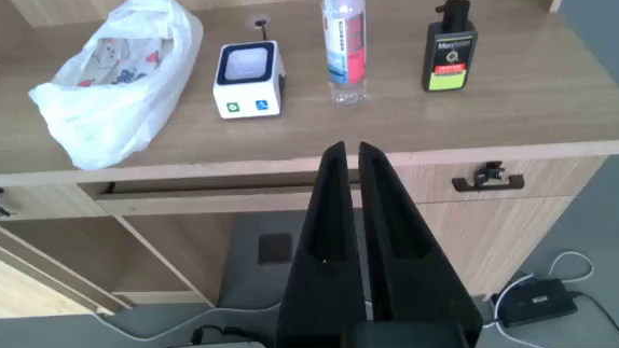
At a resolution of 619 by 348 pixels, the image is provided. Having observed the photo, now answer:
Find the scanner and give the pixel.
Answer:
(248,79)

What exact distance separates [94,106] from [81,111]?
0.02 m

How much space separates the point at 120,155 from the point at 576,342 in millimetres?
1254

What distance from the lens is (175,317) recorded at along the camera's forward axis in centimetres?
102.3

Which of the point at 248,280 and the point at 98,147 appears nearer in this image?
the point at 98,147

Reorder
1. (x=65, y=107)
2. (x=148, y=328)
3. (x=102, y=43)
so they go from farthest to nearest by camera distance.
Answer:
1. (x=148, y=328)
2. (x=102, y=43)
3. (x=65, y=107)

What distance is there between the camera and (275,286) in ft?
3.41

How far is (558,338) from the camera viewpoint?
98.5cm

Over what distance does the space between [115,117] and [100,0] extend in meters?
0.43

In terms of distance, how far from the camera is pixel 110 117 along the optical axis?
0.50 meters

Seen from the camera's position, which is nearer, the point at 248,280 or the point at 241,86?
the point at 241,86

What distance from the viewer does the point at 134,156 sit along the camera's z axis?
0.52 m

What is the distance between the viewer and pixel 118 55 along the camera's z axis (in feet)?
2.17

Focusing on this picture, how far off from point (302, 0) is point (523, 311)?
105.7cm

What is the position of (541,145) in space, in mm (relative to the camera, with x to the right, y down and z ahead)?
(322, -39, 471)

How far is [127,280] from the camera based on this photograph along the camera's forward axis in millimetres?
1009

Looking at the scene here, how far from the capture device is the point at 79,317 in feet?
3.44

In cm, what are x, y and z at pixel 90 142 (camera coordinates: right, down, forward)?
(-30.9, -4.4, 50.1)
